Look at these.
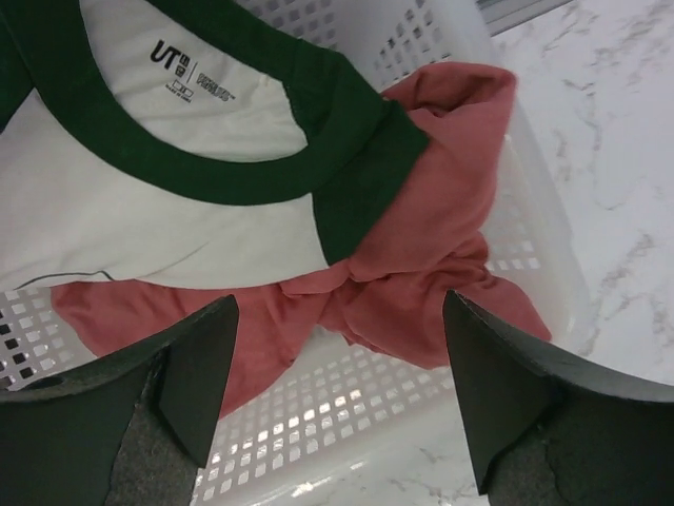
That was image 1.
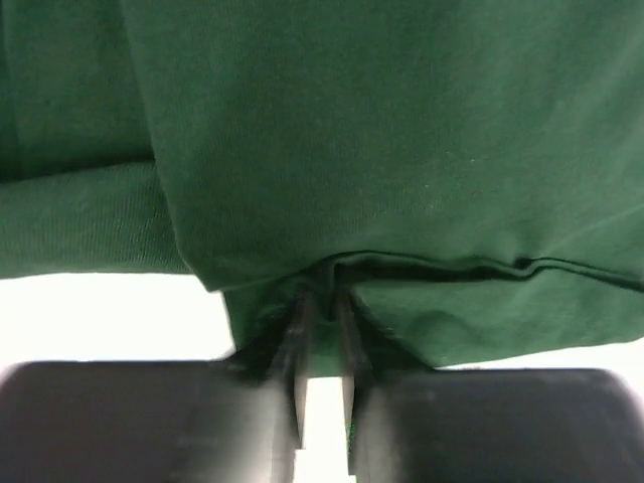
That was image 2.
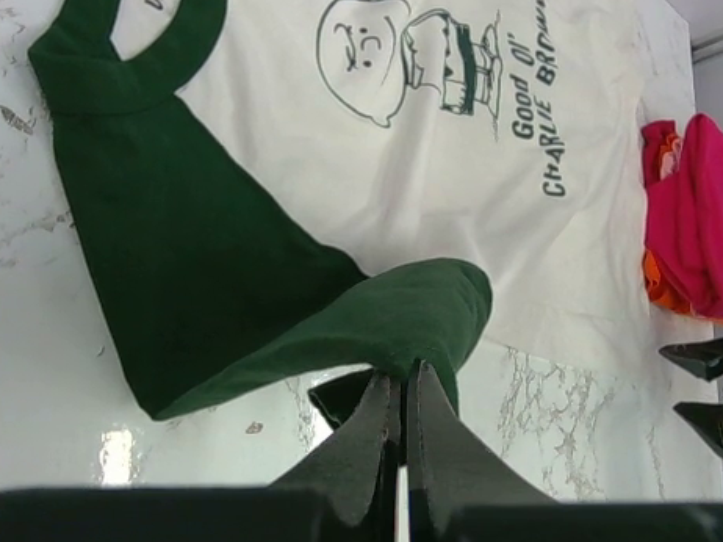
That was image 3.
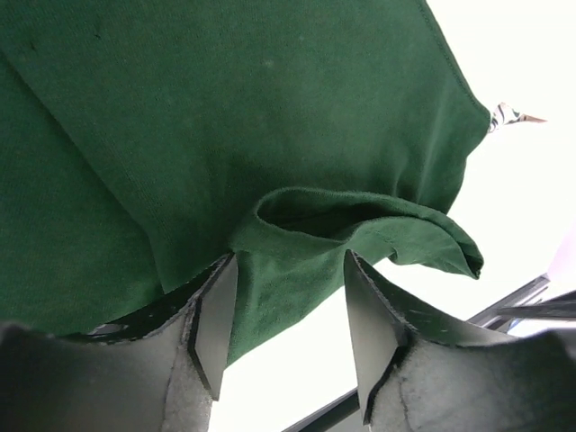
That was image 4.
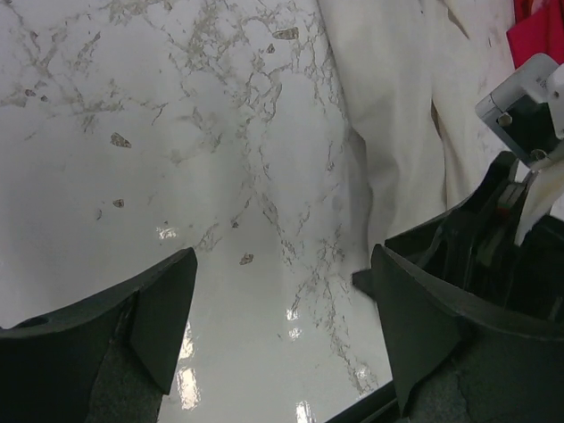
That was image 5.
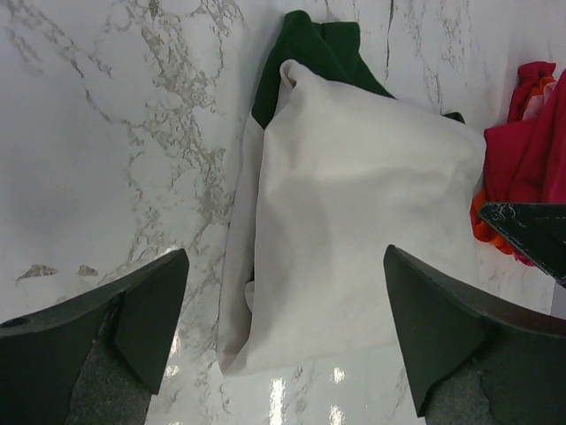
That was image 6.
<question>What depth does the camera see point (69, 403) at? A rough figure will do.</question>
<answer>0.07 m</answer>
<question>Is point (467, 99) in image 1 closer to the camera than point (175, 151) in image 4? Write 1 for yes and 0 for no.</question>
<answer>0</answer>
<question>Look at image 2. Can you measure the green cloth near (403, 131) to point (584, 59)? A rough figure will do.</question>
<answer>0.05 m</answer>
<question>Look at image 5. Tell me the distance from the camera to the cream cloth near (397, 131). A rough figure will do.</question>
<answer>0.33 m</answer>
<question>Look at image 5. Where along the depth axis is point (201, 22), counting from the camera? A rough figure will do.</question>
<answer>0.22 m</answer>
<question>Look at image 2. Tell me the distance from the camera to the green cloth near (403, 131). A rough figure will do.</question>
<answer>0.10 m</answer>
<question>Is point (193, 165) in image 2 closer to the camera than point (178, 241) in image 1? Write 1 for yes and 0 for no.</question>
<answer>1</answer>
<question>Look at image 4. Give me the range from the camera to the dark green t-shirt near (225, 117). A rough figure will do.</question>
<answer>0.13 m</answer>
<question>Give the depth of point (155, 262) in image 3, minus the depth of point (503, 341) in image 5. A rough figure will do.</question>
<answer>0.26 m</answer>
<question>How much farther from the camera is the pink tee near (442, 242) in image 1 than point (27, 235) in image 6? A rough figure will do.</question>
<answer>0.06 m</answer>
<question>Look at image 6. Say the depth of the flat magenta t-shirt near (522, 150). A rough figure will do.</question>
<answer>0.39 m</answer>
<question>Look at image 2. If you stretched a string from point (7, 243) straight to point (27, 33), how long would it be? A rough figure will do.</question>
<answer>0.05 m</answer>
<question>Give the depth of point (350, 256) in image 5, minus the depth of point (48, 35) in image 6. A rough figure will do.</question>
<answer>0.14 m</answer>
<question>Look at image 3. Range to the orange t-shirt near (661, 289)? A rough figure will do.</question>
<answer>0.66 m</answer>
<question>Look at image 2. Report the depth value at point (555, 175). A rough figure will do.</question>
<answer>0.12 m</answer>
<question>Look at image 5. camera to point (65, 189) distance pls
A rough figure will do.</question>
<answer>0.17 m</answer>
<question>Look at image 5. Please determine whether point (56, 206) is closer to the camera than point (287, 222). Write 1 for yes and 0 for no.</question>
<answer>1</answer>
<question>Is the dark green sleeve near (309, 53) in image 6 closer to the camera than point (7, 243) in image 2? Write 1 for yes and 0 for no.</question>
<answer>0</answer>
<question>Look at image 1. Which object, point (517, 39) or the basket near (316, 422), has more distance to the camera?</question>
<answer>point (517, 39)</answer>
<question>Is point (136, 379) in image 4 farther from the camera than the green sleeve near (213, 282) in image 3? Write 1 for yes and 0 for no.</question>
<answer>0</answer>
